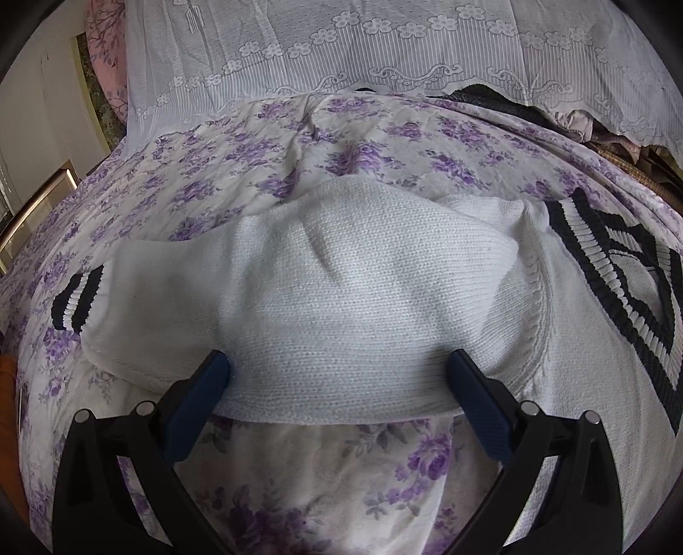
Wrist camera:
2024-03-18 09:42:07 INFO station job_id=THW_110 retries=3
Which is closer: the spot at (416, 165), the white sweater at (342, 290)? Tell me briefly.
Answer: The white sweater at (342, 290) is the nearer one.
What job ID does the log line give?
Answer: THW_110
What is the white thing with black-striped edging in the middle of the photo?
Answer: A knitted sweater
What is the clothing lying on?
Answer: It is lying on a white cloth with purple flowers, which looks like a bedspread.
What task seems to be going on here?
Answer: Folding a garment
